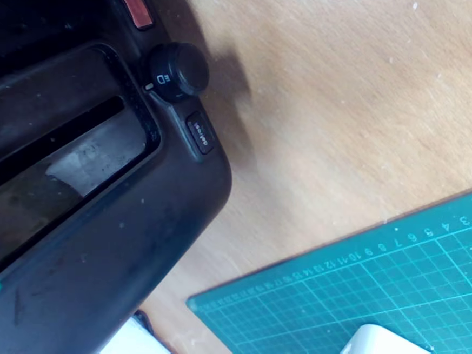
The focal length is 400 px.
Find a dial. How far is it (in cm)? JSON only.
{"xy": [178, 72], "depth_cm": 26.2}
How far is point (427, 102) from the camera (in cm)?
27.5
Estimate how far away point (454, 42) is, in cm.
25.0
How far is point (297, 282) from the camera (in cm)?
42.7
